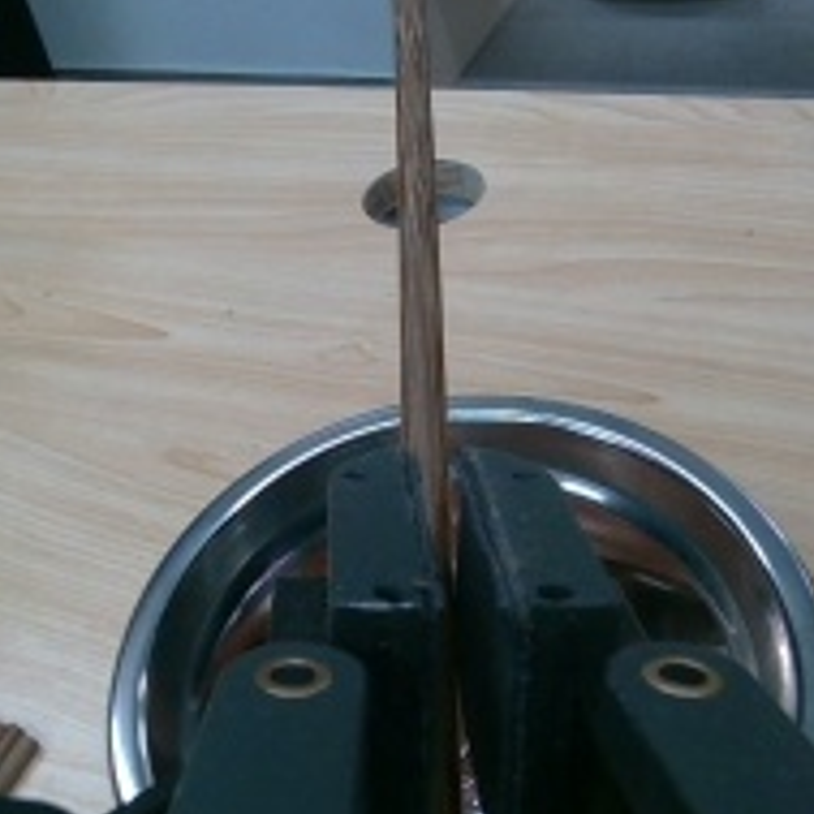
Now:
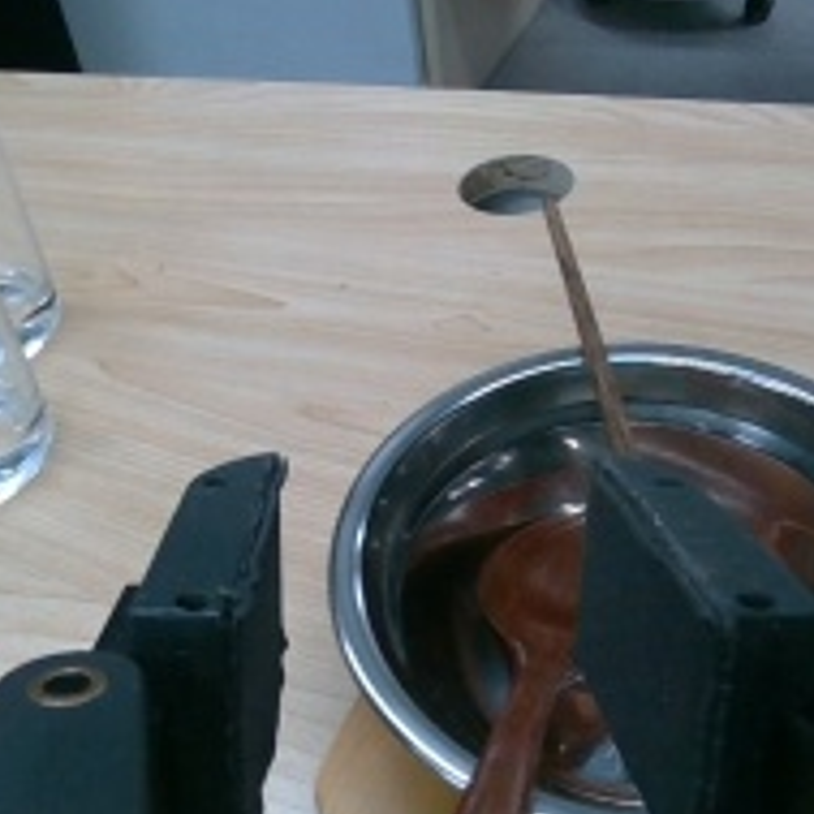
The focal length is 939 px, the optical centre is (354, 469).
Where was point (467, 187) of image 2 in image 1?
[372, 198]
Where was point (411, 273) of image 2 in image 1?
[302, 297]
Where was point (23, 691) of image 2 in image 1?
on the gripper
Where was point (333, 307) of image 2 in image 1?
[217, 337]
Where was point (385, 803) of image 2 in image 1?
out of view
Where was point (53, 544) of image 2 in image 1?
out of view
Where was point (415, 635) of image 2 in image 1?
hidden
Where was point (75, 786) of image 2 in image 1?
on the gripper
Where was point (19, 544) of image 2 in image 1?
out of view
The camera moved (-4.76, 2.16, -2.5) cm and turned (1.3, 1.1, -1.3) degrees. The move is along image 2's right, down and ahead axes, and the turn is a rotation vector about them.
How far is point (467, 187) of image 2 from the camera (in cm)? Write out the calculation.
Same point in image 1: (372, 198)
Lens distortion: small
Without the rotation = (372, 198) rotated by (-1.3, -1.1, 1.3) degrees = (360, 221)
Disparity in x = 360 − 467 = -107 px
Pixels from centre = 360 − 354 = 6 px
Depth = (focal length × move right − pixels from centre × move ahead) ÷ disparity = (939 × (-4.76) − 6 × (-2.5)) ÷ (-107) = (-4469.64 − (-15)) ÷ (-107) = -4454.64 ÷ (-107) = 41.6 cm
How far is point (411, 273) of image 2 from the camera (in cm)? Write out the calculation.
Same point in image 1: (302, 297)
Lens distortion: small
Without the rotation = (302, 297) rotated by (-1.3, -1.1, 1.3) degrees = (288, 317)
Disparity in x = 288 − 411 = -123 px
Pixels from centre = 288 − 354 = -66 px
Depth = (focal length × move right − pixels from centre × move ahead) ÷ disparity = (939 × (-4.76) − (-66) × (-2.5)) ÷ (-123) = (-4469.64 − 165) ÷ (-123) = -4634.64 ÷ (-123) = 37.7 cm
